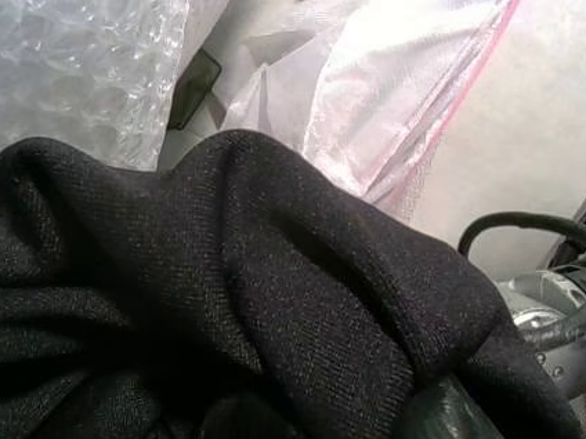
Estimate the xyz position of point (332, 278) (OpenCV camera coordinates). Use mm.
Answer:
(5, 7, 68)

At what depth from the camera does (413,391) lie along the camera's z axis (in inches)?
2.52

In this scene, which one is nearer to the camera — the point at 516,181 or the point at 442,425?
the point at 442,425

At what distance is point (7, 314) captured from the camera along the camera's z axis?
73 mm

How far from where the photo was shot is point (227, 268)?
0.223ft

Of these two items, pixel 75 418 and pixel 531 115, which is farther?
pixel 531 115

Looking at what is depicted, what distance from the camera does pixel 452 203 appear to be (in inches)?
19.22

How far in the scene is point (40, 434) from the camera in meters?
0.076

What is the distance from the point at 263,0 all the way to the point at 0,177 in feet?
1.279

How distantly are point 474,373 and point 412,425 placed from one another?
1.6 centimetres

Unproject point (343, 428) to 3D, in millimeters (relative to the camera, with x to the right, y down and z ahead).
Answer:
(5, 22, 59)

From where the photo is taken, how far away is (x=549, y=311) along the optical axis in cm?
23.5

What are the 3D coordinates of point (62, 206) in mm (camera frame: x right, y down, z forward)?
(-31, -2, 74)

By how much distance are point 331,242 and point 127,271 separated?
0.084 feet

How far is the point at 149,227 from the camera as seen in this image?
0.069 m

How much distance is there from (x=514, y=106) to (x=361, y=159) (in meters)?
0.169

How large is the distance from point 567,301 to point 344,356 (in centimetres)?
21.1

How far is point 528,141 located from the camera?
0.459 meters

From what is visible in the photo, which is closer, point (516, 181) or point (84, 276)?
point (84, 276)

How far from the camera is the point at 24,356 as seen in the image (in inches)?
2.92

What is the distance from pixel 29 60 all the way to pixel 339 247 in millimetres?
68
